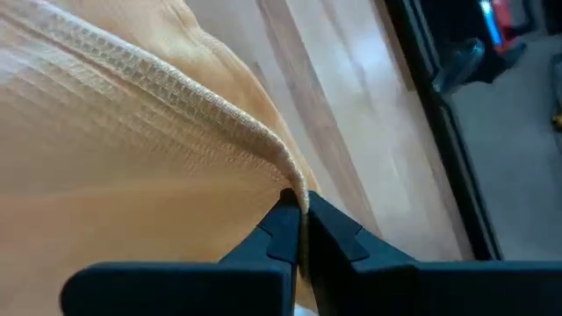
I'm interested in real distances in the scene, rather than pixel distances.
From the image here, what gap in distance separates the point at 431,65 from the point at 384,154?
102mm

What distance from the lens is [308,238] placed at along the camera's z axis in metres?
0.089

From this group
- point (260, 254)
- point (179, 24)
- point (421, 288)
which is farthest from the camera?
point (179, 24)

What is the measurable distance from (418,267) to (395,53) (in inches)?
11.46

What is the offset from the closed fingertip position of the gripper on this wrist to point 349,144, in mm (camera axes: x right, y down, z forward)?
(53, -32, 152)

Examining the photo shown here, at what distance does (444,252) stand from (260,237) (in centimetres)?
31.2

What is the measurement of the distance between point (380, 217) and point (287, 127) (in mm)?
128

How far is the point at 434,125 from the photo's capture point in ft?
0.976

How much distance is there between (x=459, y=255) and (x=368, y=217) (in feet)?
0.454

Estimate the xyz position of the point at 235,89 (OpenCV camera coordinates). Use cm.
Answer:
(-3.4, -5.3, 21.7)

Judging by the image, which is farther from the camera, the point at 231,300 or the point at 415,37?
the point at 415,37

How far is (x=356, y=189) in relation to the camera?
0.264 m

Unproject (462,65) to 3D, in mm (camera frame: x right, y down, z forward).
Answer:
(176, -91, 274)

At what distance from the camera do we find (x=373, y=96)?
272 mm

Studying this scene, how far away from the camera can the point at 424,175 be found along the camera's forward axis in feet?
0.972

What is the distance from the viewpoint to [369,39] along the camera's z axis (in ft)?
0.886

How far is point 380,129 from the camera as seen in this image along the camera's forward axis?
275 millimetres

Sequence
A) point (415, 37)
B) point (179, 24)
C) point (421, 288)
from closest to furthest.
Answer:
1. point (421, 288)
2. point (179, 24)
3. point (415, 37)

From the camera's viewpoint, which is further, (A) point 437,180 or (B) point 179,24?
(A) point 437,180

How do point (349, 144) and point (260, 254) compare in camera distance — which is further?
point (349, 144)

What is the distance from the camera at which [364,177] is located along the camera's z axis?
0.267 meters

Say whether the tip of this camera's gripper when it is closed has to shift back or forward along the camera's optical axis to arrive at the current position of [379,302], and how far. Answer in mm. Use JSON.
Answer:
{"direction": "back", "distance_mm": 66}

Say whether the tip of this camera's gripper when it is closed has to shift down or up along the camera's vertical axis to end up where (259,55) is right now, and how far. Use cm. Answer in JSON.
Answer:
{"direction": "up", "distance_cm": 10.2}

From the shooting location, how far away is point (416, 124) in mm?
292

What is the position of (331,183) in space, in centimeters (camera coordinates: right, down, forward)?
(4.5, 2.2, 25.3)

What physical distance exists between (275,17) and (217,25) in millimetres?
50

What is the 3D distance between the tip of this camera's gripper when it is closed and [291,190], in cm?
1.2
